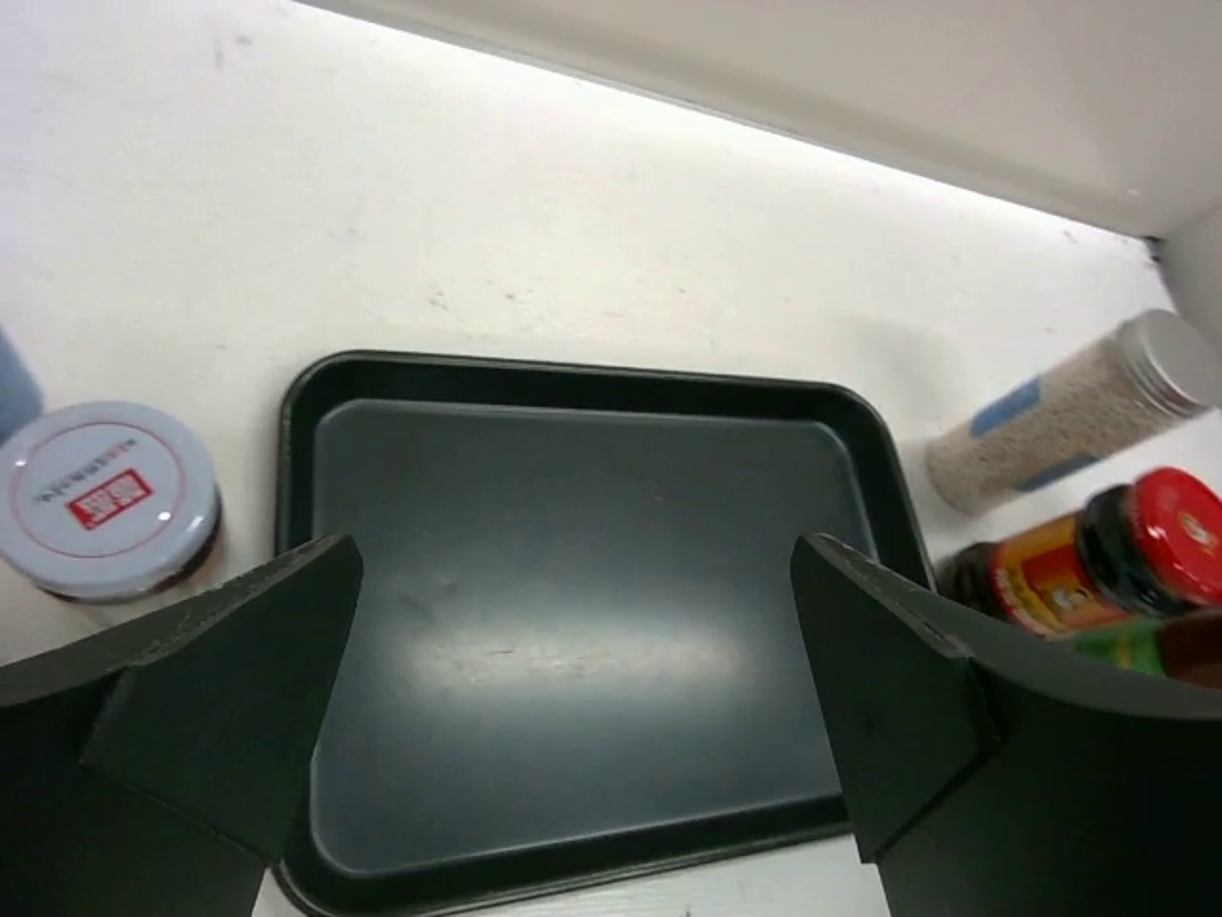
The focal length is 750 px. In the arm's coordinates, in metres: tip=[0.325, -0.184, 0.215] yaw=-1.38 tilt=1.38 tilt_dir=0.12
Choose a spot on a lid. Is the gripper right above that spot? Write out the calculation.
Lid: at (111, 507)
Going straight down, the gripper lands at: (417, 713)
Offset right in the picture ~ -0.111 m
Offset up in the picture ~ 0.039 m
Picture right, in the arm's axes = (cos(yaw), sin(yaw)) = (cos(-1.38), sin(-1.38)) = (0.190, -0.982)
Picture up, in the arm's axes = (-sin(yaw), cos(yaw)) = (0.982, 0.190)
Move = offset right * picture right + offset up * picture up = -0.111 * (0.190, -0.982) + 0.039 * (0.982, 0.190) = (0.017, 0.116) m
Goal = tip + move = (0.325, -0.184) + (0.017, 0.116) = (0.342, -0.068) m
Length of the move = sqrt(0.017**2 + 0.116**2) = 0.117 m
Lined up (within 0.02 m)? 0.117 >= 0.02, so no
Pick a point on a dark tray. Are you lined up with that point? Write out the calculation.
Dark tray: at (575, 702)
Going straight down, the gripper lands at: (417, 713)
Offset right in the picture ~ 0.071 m
Offset up in the picture ~ 0.010 m
Picture right, in the arm's axes = (cos(yaw), sin(yaw)) = (cos(-1.38), sin(-1.38)) = (0.190, -0.982)
Picture up, in the arm's axes = (-sin(yaw), cos(yaw)) = (0.982, 0.190)
Move = offset right * picture right + offset up * picture up = 0.071 * (0.190, -0.982) + 0.010 * (0.982, 0.190) = (0.023, -0.068) m
Goal = tip + move = (0.325, -0.184) + (0.023, -0.068) = (0.348, -0.252) m
Length of the move = sqrt(0.023**2 + (-0.068)**2) = 0.072 m
Lined up (within 0.02 m)? 0.072 >= 0.02, so no
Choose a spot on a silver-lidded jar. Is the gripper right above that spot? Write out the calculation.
Silver-lidded jar: at (1148, 377)
Going straight down, the gripper lands at: (417, 713)
Offset right in the picture ~ 0.309 m
Offset up in the picture ~ 0.150 m
Picture right, in the arm's axes = (cos(yaw), sin(yaw)) = (cos(-1.38), sin(-1.38)) = (0.190, -0.982)
Picture up, in the arm's axes = (-sin(yaw), cos(yaw)) = (0.982, 0.190)
Move = offset right * picture right + offset up * picture up = 0.309 * (0.190, -0.982) + 0.150 * (0.982, 0.190) = (0.206, -0.275) m
Goal = tip + move = (0.325, -0.184) + (0.206, -0.275) = (0.531, -0.459) m
Length of the move = sqrt(0.206**2 + (-0.275)**2) = 0.344 m
Lined up (within 0.02 m)? 0.344 >= 0.02, so no
